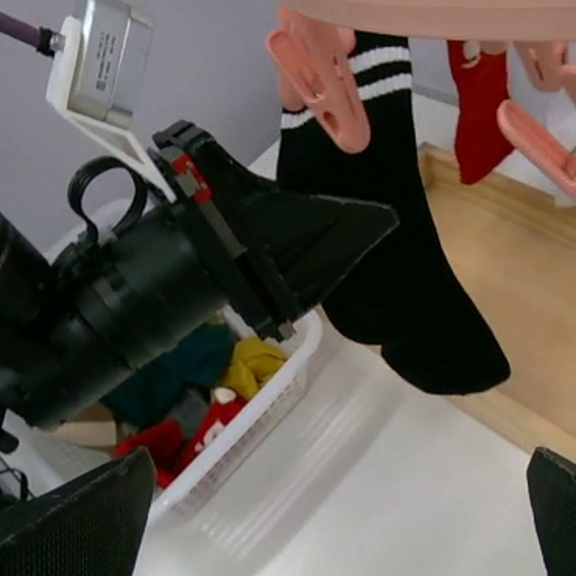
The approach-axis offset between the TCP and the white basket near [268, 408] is 25.6 cm.
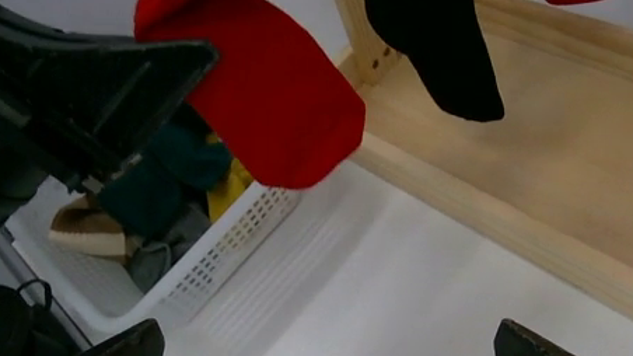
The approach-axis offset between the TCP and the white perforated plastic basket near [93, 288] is 23.5 cm.
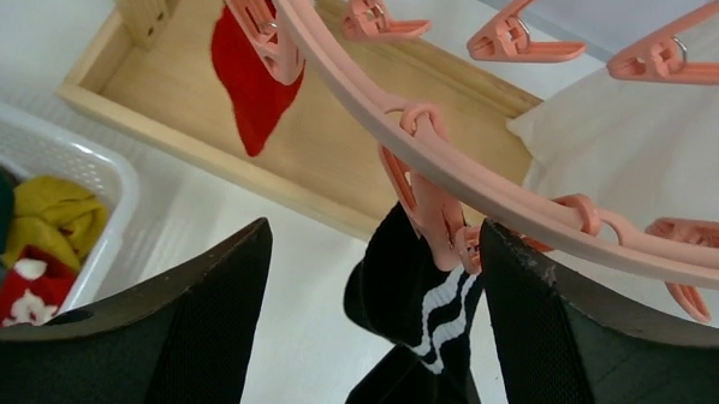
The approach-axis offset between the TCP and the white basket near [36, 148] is 18.8 cm.
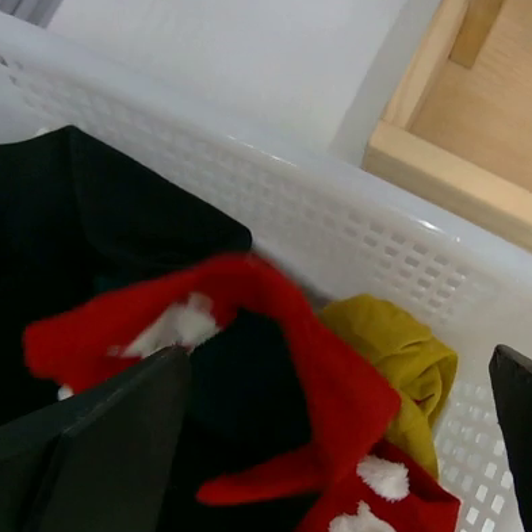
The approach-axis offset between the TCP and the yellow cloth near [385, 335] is 6.7 cm.
